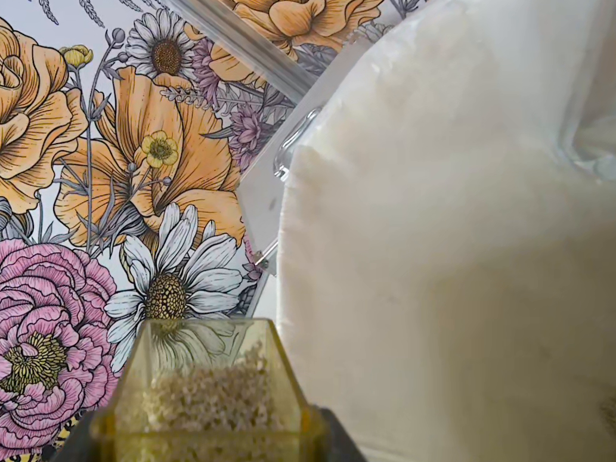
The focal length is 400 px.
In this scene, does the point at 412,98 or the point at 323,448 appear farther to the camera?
the point at 412,98

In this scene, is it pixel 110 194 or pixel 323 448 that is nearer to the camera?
pixel 323 448

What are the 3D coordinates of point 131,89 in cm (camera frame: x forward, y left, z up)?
(55.0, 26.6, 20.0)

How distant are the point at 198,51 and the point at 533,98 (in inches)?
20.30

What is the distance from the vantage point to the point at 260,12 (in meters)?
0.585

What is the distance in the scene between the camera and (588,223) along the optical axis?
0.961 ft

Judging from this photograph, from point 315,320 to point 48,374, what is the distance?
1.749ft

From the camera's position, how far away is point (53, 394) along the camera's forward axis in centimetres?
55.1

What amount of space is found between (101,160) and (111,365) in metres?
0.306

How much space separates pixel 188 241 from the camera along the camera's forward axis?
0.653 meters

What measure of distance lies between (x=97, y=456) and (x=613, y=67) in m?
0.244

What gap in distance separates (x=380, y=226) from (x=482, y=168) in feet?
0.218

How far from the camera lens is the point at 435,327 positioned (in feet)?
0.885

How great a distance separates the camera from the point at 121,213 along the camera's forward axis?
0.572m

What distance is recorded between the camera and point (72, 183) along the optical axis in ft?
1.701

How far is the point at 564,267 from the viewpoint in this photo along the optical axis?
0.993ft

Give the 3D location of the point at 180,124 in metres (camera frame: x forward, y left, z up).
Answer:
(0.609, 0.206, 0.159)

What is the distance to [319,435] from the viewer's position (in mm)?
84

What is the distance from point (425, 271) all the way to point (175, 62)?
49.5 cm

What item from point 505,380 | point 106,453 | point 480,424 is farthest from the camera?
point 505,380

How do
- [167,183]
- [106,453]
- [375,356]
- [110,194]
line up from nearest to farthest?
[106,453] → [375,356] → [110,194] → [167,183]

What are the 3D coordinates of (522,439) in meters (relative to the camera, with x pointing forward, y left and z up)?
(0.294, -0.123, -0.116)

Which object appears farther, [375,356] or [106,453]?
[375,356]
